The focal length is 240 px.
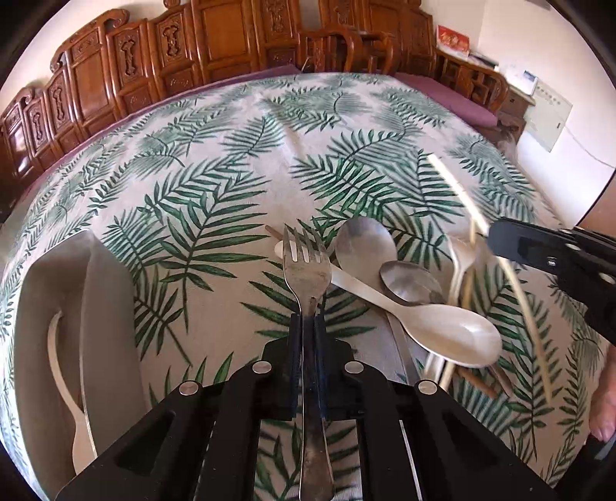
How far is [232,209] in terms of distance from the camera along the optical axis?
7.30 inches

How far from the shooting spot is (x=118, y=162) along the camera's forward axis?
0.832ft

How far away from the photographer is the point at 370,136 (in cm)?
25.3

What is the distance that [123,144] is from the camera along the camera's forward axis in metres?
0.287

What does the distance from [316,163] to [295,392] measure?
0.205 metres

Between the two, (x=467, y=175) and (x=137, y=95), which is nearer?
(x=467, y=175)

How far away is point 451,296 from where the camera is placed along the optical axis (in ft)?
0.451

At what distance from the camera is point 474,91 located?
735mm

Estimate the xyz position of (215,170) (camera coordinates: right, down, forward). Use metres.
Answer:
(-0.094, -0.094, 0.217)

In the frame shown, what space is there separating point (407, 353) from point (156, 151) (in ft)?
1.194

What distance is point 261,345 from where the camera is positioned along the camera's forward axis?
131mm

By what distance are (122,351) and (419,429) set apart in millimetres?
159

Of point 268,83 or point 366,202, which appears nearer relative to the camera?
point 366,202

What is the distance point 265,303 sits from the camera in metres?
0.145

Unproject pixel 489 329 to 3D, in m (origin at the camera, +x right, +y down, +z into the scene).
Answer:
(0.101, 0.037, 0.100)

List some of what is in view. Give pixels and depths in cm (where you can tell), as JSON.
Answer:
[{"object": "steel fork", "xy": [308, 270], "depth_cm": 13.8}, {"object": "leaf-print tablecloth", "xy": [216, 162], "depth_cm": 22.5}, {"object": "grey holder", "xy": [56, 306]}, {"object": "white utensil", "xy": [82, 435]}, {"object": "white plastic spoon", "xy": [454, 339], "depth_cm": 10.9}]

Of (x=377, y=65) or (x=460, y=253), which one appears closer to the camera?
(x=460, y=253)

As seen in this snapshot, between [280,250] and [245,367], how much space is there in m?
0.092
